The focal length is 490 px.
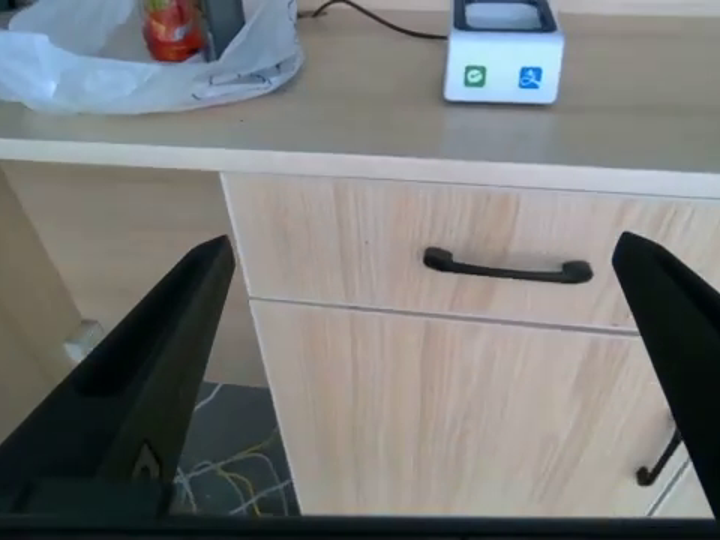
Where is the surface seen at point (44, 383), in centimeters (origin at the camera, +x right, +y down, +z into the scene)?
(-77.0, 27.8, 124.6)

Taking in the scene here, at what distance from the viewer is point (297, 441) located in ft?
1.85

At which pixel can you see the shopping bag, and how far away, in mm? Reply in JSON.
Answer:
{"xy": [92, 68], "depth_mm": 348}

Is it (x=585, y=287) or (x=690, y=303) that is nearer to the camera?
(x=690, y=303)

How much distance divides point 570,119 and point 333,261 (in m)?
0.22

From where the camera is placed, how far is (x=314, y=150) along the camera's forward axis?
1.152ft

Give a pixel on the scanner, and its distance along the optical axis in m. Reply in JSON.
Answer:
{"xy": [503, 60], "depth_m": 0.383}

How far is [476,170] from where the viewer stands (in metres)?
0.33

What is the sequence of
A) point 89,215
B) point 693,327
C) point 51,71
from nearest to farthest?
point 693,327
point 51,71
point 89,215

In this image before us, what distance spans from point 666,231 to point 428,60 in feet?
0.95

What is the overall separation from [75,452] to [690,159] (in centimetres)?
38.2

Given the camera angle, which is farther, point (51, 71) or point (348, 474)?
point (348, 474)

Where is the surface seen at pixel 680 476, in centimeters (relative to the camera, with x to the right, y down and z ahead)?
(34.3, 22.1, 49.8)

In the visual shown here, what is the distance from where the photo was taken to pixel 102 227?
1028 mm

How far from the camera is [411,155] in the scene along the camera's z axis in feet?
1.11

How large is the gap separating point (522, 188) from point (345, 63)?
0.26 m

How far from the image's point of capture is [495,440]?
1.670 ft

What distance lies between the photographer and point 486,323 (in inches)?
16.31

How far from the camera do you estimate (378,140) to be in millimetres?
360
